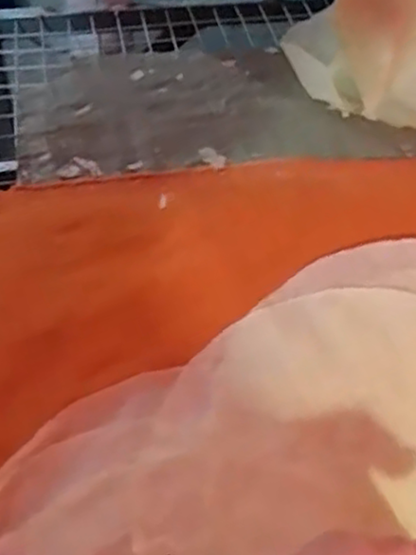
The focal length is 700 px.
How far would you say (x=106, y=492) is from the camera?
544 mm

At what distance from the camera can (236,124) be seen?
828 mm

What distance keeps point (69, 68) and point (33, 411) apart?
476 millimetres

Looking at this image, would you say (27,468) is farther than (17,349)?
No

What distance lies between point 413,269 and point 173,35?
52.6 centimetres

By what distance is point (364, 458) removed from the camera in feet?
1.852

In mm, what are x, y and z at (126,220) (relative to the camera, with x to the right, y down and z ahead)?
(-82, -59, 713)

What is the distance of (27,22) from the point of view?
0.957m

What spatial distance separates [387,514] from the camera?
21.26 inches

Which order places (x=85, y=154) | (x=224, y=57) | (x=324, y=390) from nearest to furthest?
(x=324, y=390) < (x=85, y=154) < (x=224, y=57)

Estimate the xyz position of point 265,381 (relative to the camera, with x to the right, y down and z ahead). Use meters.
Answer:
(0.048, 0.083, 0.604)

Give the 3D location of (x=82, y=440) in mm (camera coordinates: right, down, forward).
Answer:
(-95, 120, 564)

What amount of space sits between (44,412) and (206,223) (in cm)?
23.5

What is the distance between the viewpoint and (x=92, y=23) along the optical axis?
3.176 feet

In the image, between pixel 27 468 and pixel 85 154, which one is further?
pixel 85 154

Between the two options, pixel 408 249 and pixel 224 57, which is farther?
pixel 224 57

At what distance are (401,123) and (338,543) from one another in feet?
1.800

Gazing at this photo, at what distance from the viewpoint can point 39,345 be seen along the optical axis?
2.027 ft

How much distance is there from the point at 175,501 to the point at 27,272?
0.832 feet

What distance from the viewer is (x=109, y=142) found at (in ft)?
2.599

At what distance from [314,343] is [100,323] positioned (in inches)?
7.32

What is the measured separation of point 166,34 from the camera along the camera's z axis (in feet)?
3.344

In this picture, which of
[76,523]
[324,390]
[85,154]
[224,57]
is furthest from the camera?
[224,57]
